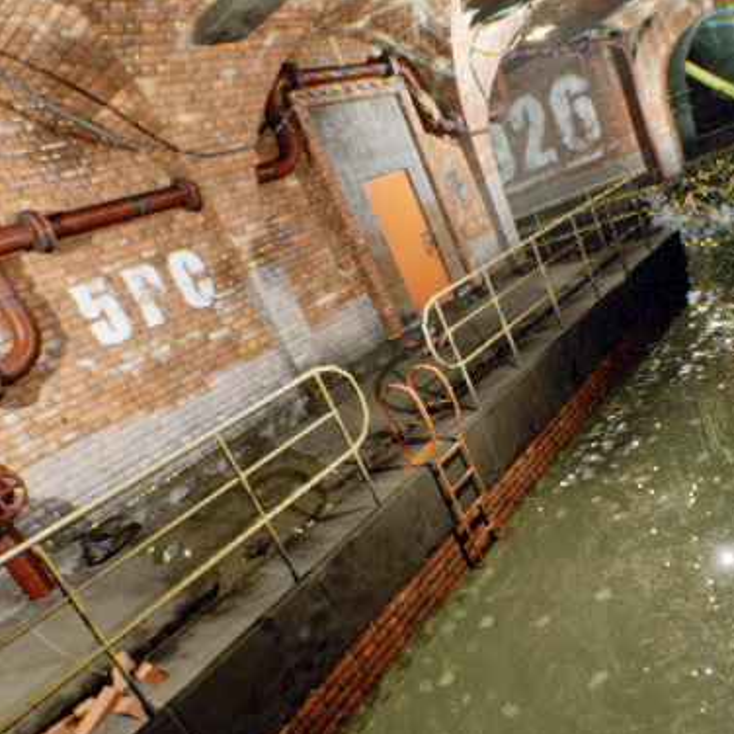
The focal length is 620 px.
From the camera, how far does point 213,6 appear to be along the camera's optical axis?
19.8ft

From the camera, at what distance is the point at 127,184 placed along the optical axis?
6.92 m

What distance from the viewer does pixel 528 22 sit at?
1259 centimetres

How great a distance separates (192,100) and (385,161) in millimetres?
3388

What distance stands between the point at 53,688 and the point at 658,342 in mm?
9640

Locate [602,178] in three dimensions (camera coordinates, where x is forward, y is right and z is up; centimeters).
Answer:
(1879, 735, 583)

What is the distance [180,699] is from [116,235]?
451 centimetres

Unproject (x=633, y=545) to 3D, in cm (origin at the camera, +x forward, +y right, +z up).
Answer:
(848, 389, -261)

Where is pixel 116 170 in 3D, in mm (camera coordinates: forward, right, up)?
(6865, -2430, 1936)

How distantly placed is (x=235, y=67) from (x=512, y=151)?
50.4 ft

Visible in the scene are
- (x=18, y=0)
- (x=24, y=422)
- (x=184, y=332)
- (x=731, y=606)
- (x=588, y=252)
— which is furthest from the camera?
(x=588, y=252)

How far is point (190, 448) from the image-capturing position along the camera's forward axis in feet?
14.5

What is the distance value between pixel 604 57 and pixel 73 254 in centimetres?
1644

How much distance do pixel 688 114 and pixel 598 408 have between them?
17.5 m

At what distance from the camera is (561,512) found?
624 centimetres

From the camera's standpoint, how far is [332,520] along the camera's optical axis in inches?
221

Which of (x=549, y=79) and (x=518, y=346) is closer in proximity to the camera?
(x=518, y=346)

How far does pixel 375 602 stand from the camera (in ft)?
16.9

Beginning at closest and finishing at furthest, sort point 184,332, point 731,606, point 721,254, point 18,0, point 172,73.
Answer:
point 18,0
point 172,73
point 184,332
point 731,606
point 721,254

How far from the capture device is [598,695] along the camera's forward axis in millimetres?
7280

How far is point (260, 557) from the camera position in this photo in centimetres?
549

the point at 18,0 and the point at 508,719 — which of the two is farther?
the point at 508,719

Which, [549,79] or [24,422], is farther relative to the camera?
[549,79]
